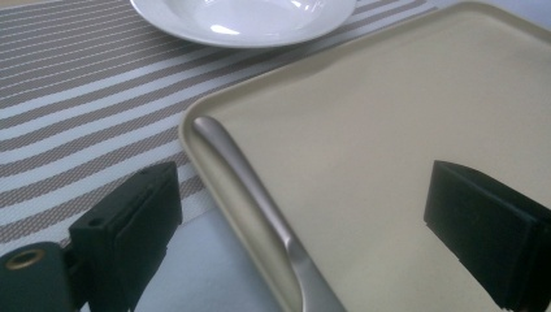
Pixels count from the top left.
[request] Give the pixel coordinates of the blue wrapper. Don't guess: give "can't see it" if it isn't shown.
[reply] can't see it
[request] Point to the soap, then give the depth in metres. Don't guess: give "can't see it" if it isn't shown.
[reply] can't see it
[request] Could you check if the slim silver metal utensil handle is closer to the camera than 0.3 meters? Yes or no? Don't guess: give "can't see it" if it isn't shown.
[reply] Yes
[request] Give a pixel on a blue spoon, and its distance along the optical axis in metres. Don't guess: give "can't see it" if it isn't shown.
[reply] can't see it
